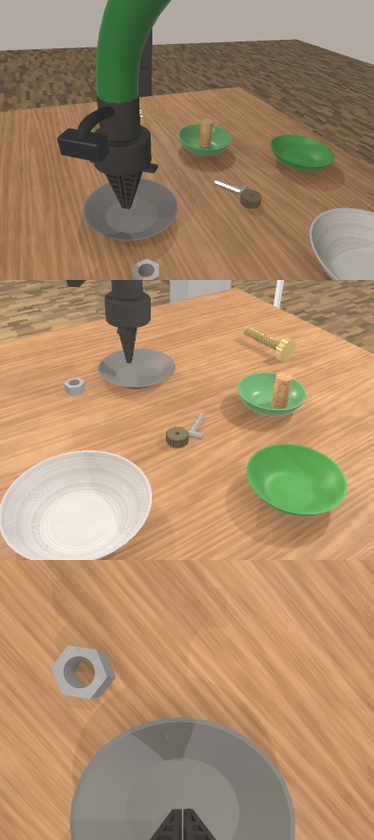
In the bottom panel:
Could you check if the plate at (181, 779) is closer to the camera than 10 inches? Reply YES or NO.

YES

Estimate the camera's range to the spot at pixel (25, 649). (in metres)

The estimated depth of the spot at pixel (25, 649) from the camera is 0.172 metres.

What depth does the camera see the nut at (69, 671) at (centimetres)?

In this image, the depth of the nut at (69, 671) is roughly 16.3 centimetres.

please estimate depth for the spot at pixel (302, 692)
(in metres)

The spot at pixel (302, 692) is at a depth of 0.168 metres.

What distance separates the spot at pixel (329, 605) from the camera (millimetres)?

Along the camera's viewing axis, the spot at pixel (329, 605) is 162 millimetres out.

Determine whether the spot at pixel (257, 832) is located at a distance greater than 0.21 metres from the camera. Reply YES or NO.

NO

